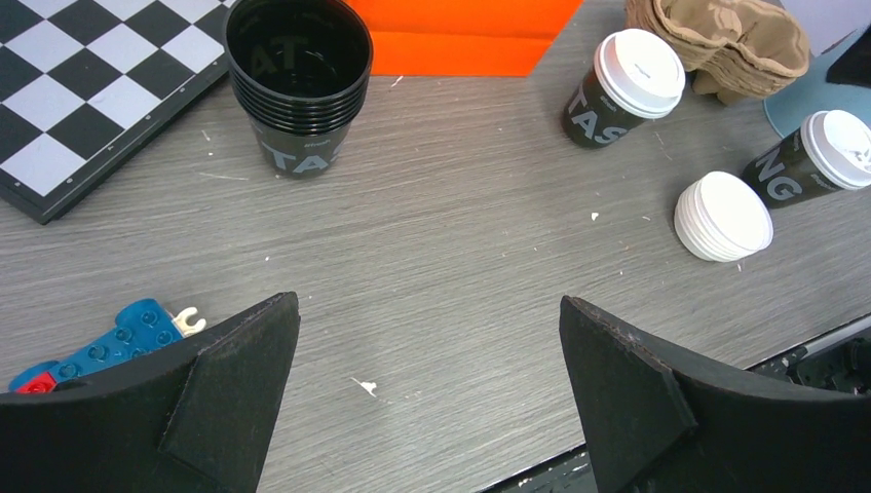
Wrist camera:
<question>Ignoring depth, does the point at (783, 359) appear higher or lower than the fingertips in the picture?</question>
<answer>lower</answer>
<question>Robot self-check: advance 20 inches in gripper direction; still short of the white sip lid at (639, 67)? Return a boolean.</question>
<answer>false</answer>
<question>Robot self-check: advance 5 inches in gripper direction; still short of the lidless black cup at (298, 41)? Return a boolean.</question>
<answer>true</answer>
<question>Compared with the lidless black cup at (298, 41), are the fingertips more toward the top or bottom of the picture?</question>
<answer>bottom</answer>
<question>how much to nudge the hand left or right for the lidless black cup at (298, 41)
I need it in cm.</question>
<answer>9.6 left</answer>
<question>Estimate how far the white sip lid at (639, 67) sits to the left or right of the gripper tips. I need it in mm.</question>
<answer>186 right</answer>
